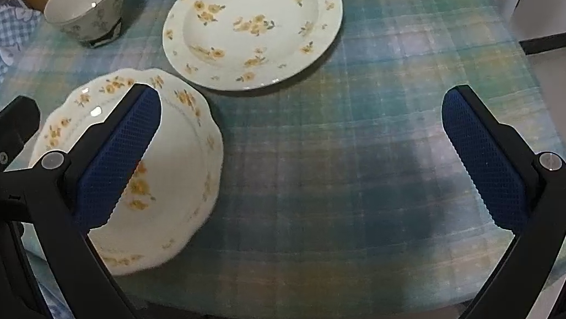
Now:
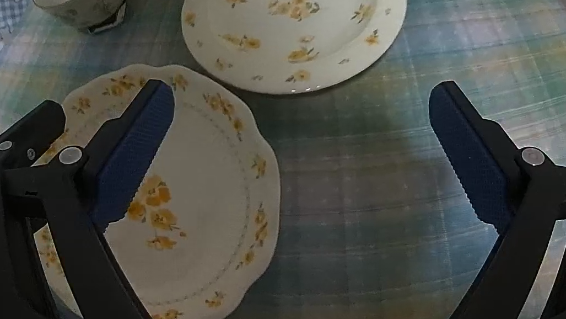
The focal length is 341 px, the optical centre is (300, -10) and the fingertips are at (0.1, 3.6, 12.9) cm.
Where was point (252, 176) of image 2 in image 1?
[205, 150]
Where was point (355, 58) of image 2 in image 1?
[291, 64]
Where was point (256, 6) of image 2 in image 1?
[224, 24]
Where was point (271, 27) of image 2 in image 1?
[234, 41]
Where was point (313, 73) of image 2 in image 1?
[257, 75]
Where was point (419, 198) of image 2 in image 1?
[341, 179]
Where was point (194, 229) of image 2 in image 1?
[162, 195]
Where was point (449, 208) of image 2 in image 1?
[366, 189]
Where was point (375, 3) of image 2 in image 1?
[315, 19]
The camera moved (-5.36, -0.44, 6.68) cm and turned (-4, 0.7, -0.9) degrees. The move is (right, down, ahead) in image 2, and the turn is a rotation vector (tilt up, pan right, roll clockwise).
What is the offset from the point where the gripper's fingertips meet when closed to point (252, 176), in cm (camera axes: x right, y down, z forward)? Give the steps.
Match in image 1: (205, 150)
Lens distortion: noticeable, but triangulation still works here
With the camera's turn undone = (205, 150) rotated by (4, -0.7, 0.9) degrees = (201, 121)
Disparity in y = 121 - 176 = -55 px
Pixels from centre = 121 - (-10) = 131 px
Depth = (focal length * move down - pixels from centre * move ahead) / disparity = (341 * (-0.44) - 131 * 6.68) / (-55) = (-150.04 - 875.08) / (-55) = -1025.12 / (-55) = 18.6 cm
Right of the camera ≈ -3.0 cm
Down from the camera ≈ 11.5 cm
Offset = (right, down, depth) - fingertips = (-3.0, 11.5, 18.6) - (0.1, 3.6, 12.9) = (-3.1, 7.9, 5.7) cm
Between the fingers? no
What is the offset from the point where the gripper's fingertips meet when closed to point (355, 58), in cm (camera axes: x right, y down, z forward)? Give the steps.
Match in image 1: (291, 64)
Lens distortion: small
With the camera's turn undone = (291, 64) rotated by (4, -0.7, 0.9) degrees = (286, 39)
Disparity in x = 286 - 355 = -69 px
Pixels from centre = 286 - 300 = -14 px
Depth = (focal length * move right - pixels from centre * move ahead) / disparity = (341 * (-5.36) - (-14) * 6.68) / (-69) = (-1827.76 - (-93.52)) / (-69) = -1734.24 / (-69) = 25.1 cm
Right of the camera ≈ 4.1 cm
Down from the camera ≈ 5.2 cm
Offset = (right, down, depth) - fingertips = (4.1, 5.2, 25.1) - (0.1, 3.6, 12.9) = (4.0, 1.6, 12.2) cm
Between the fingers? no
